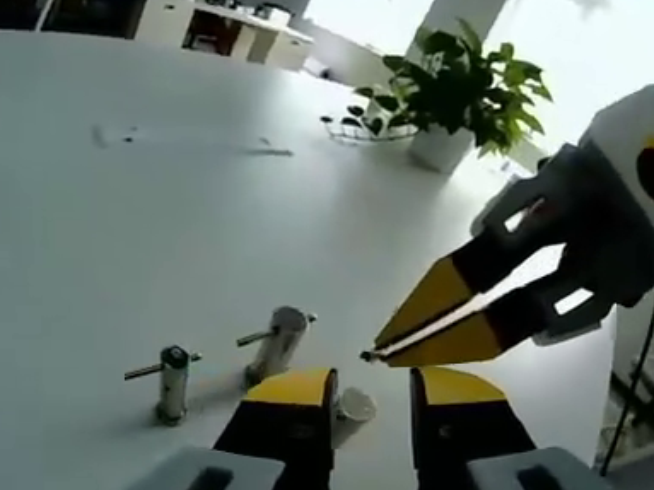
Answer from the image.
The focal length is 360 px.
Question: How far off is the spot at pixel (106,446) from the bare pin seen at (350,414) (millimeters)? Digits only.
Answer: 134

Question: the depth at the bare pin seen at (350,414) (millimeters)? Digits only.
Answer: 159

Question: Give me the range from the camera to the spot at pixel (106,446). In millimeters, please. Digits only.
Answer: 145

Question: Does the camera see the spot at pixel (649,378) from a shorter distance than the spot at pixel (344,412)? Yes or no?
Answer: no

